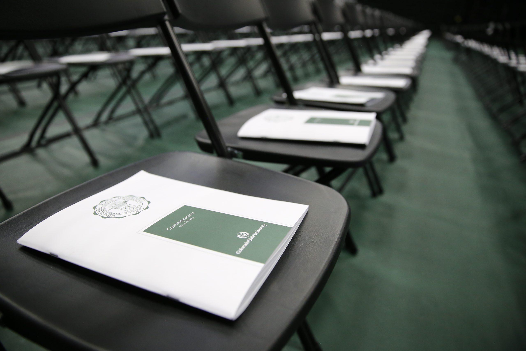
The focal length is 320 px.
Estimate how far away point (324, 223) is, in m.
0.332
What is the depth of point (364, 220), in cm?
79.8
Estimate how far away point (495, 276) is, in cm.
62.6
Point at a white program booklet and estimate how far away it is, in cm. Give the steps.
Pixel: (173, 240)
Edges: (20, 238), (283, 248)
Apparent span = √((283 - 20)² + (248 - 238)²) = 263 px
Physical span ≈ 24.0 cm
Depth = focal length · physical span / apparent span = 320 · 24.0 / 263 = 29.2 cm
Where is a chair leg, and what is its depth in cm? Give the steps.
Pixel: (73, 124)
Edges: (49, 80), (96, 167)
Apparent span = √((96 - 49)² + (167 - 80)²) = 99 px
Physical span ≈ 33.7 cm
Depth = focal length · physical span / apparent span = 320 · 33.7 / 99 = 108.9 cm
